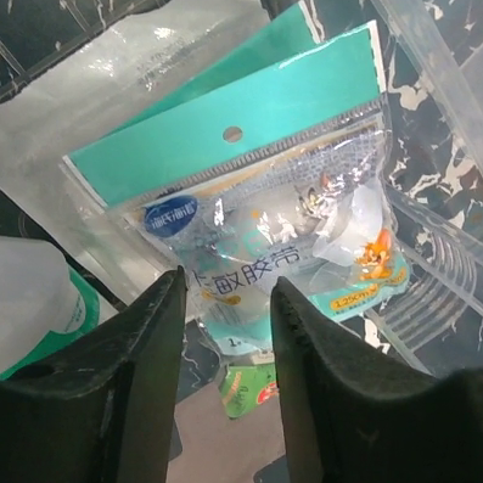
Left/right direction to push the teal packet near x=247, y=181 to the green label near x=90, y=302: left.
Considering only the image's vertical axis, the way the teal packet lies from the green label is up.
